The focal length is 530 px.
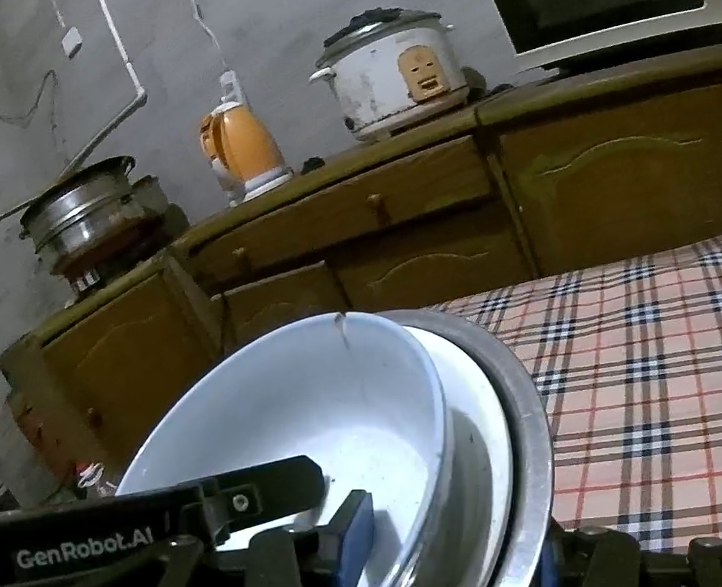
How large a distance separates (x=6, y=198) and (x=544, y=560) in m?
2.515

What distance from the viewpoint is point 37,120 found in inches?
77.60

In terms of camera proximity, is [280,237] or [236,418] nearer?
[236,418]

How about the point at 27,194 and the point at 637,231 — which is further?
the point at 27,194

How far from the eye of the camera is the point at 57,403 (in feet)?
4.330

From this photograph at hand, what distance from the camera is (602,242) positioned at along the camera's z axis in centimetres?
79.4

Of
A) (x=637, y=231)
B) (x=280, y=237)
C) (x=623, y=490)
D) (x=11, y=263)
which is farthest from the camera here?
(x=11, y=263)

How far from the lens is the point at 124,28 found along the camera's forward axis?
1582 millimetres

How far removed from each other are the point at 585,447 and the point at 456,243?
568 mm

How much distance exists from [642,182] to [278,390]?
73.4 centimetres

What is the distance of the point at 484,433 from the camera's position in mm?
122

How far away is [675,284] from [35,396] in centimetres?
172.4

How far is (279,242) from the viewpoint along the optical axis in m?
1.077

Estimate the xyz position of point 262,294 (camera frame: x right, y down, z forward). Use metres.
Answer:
(-0.218, -0.001, 1.171)

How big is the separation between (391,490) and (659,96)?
2.443 feet

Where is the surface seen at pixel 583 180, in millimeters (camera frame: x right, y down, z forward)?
(337, -184, 769)

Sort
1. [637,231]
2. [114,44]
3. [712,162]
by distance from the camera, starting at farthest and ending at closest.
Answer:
[114,44]
[637,231]
[712,162]

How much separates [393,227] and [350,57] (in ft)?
1.196

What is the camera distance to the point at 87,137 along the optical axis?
187.5cm

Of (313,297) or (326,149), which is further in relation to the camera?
(326,149)

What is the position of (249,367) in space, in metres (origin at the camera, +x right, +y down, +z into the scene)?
(-0.039, 0.025, 0.181)

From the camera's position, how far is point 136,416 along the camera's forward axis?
1.268 meters

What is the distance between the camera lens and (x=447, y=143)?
0.829 m
